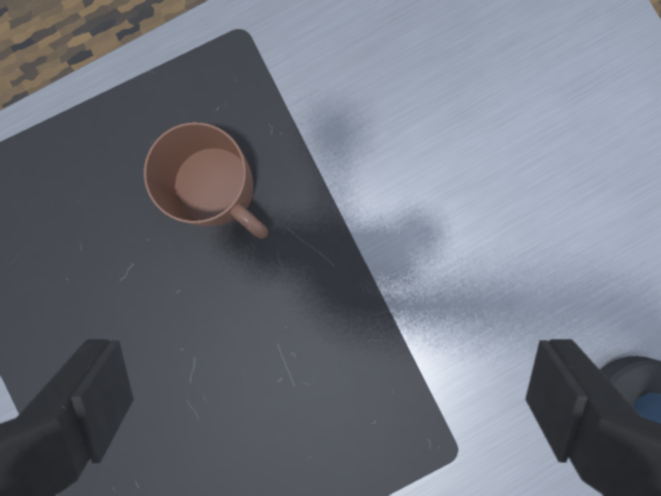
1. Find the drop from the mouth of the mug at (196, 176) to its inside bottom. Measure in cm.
5
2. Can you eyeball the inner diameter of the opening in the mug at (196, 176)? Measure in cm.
7
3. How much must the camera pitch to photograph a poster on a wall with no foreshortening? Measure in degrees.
88
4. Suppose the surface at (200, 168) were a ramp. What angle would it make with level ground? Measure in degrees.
0
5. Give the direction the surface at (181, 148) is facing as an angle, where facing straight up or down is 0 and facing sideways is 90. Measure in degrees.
86
